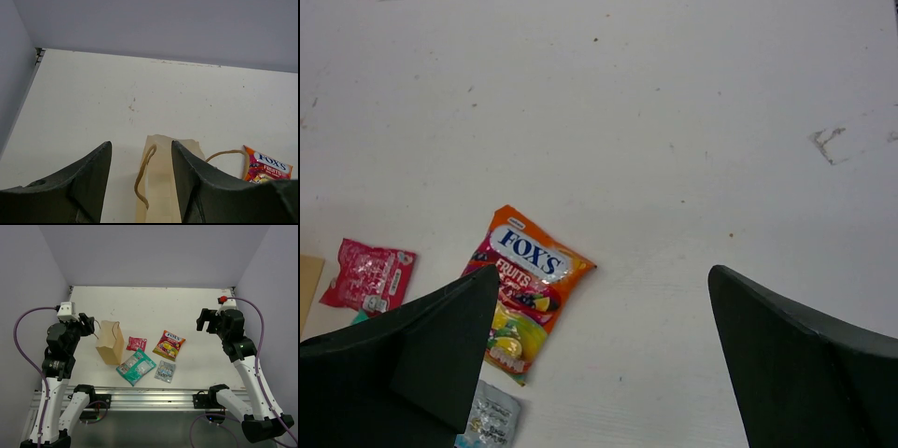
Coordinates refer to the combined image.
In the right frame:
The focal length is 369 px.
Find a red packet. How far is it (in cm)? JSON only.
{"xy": [367, 276], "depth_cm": 44.5}
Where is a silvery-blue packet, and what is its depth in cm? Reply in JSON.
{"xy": [492, 420], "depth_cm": 38.6}
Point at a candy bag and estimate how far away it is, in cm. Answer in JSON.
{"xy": [529, 289], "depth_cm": 38.7}
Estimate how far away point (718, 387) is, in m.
0.372
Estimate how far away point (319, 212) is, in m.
0.489
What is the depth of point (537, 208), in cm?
44.7
